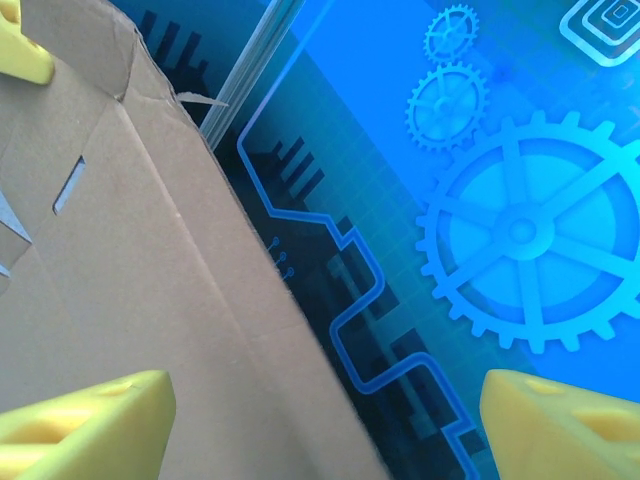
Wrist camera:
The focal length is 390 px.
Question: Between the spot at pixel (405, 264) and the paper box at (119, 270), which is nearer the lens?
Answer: the paper box at (119, 270)

